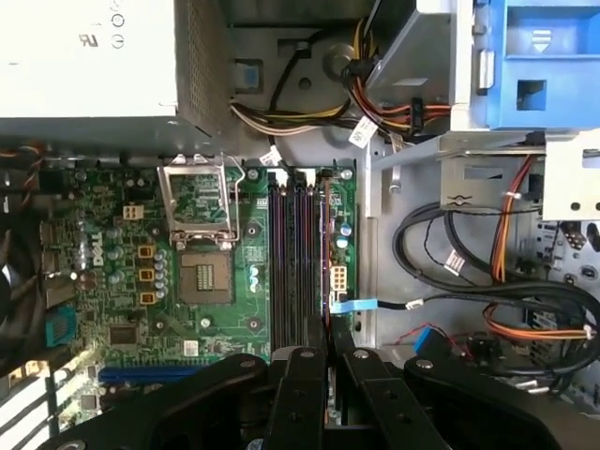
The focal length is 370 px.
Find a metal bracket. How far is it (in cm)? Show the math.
Location: (223, 232)
Opposite edges: (163, 202), (238, 202)
Apparent span = 238 - 163 = 75 px
Actual span ~ 5.4 cm
Depth = focal length * actual span / apparent span = 370 * 5.4 / 75 = 26.6 cm
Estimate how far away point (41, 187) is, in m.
0.261
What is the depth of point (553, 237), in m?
0.283
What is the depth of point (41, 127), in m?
0.160
